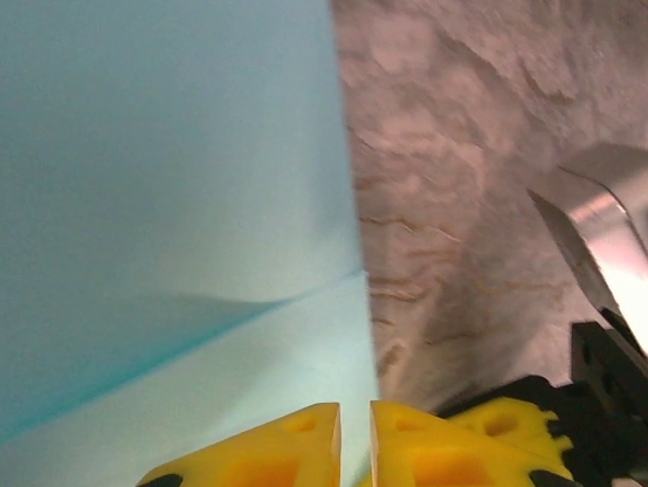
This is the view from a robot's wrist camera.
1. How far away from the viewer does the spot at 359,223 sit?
It's roughly 12.3 centimetres from the lens.
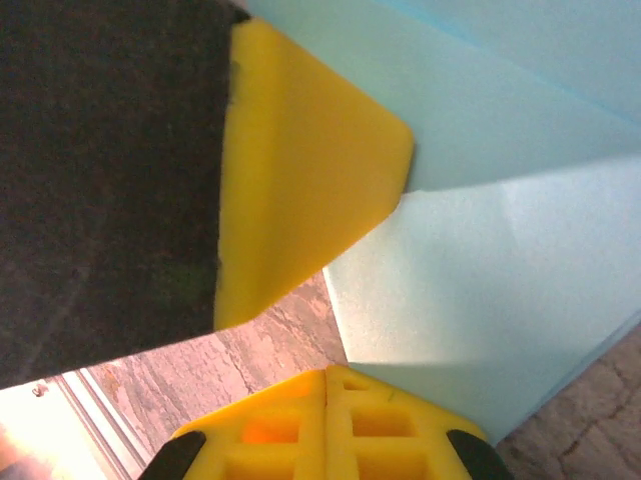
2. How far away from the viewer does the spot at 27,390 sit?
It's roughly 30.9 centimetres from the lens.
